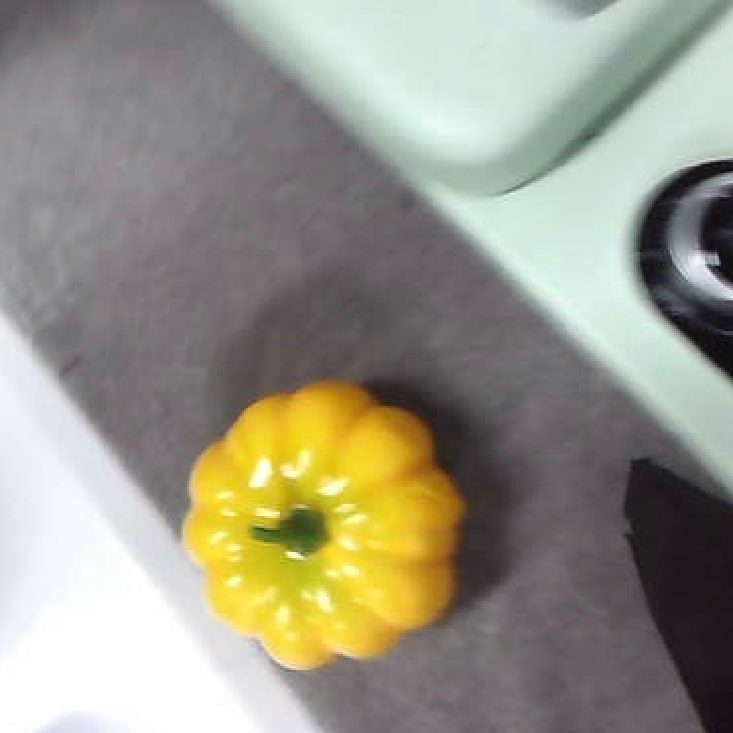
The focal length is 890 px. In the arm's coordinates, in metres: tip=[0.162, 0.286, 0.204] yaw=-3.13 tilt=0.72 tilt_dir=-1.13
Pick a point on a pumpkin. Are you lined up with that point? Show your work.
Pumpkin: at (324, 525)
Going straight down, the gripper lands at: (467, 511)
Error right in the picture ~ -0.037 m
Error up in the picture ~ -0.005 m
Picture right, in the arm's axes = (cos(yaw), sin(yaw)) = (cos(-3.13), sin(-3.13)) = (-1.000, -0.012)
Picture up, in the arm's axes = (-sin(yaw), cos(yaw)) = (0.012, -1.000)
Move = error right * picture right + error up * picture up = -0.037 * (-1.000, -0.012) + (-0.005) * (0.012, -1.000) = (0.037, 0.005) m
Goal = tip + move = (0.162, 0.286) + (0.037, 0.005) = (0.199, 0.291) m
Distance to move = sqrt(0.037**2 + 0.005**2) = 0.037 m
Lined up (within 0.02 m)? 0.037 >= 0.02, so no
